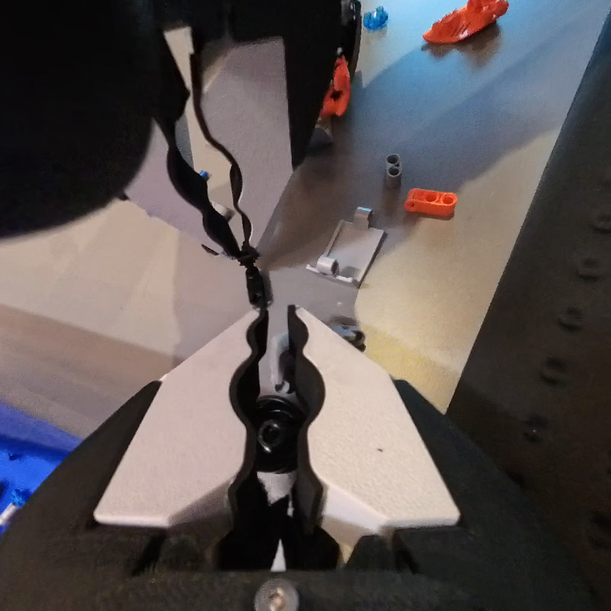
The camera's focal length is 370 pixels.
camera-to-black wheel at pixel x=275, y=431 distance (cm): 14.6
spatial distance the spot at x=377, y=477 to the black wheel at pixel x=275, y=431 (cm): 8.5
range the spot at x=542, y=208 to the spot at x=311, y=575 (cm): 17.6
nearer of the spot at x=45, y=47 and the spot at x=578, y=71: spot at x=45, y=47
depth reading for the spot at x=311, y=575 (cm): 4.8
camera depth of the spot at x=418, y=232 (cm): 19.2
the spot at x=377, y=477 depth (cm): 6.8
